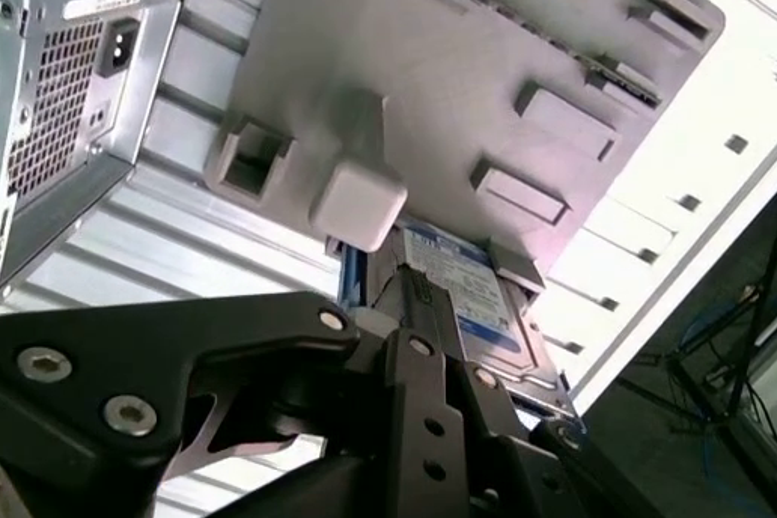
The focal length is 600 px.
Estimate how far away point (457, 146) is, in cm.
33.6
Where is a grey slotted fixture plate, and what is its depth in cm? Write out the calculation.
Position in the image: (452, 63)
Endpoints: (238, 73), (644, 134)
Size in pixels = sqrt((644 - 238)^2 + (134 - 73)^2) = 411 px
Real size: about 22.6 cm
Distance from the camera = focal length * real size / size in pixels = 600 * 22.6 / 411 = 33.0 cm
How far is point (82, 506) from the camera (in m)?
0.074
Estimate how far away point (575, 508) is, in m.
0.093
